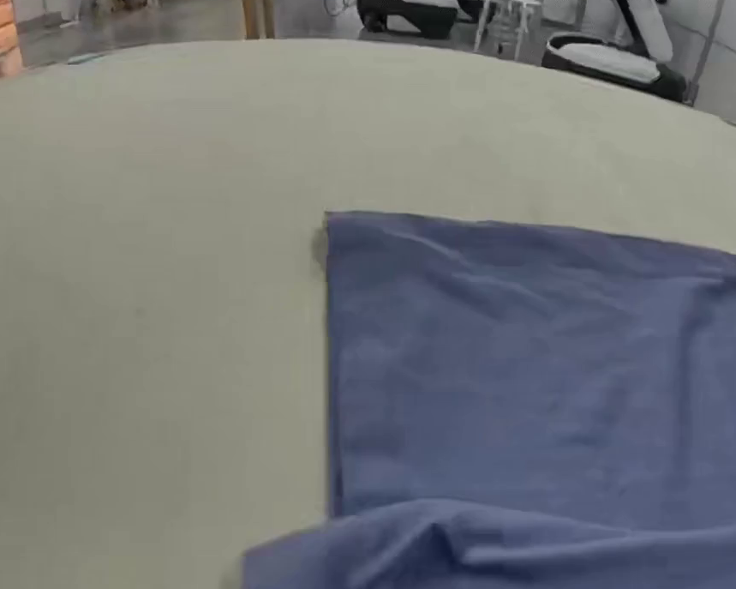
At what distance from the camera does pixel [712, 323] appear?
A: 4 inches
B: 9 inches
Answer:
B
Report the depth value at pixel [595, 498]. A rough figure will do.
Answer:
6 inches
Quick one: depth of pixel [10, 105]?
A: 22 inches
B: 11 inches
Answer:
A
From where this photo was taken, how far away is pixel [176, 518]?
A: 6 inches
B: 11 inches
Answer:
A
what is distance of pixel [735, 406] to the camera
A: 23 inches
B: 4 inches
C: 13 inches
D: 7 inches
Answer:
D
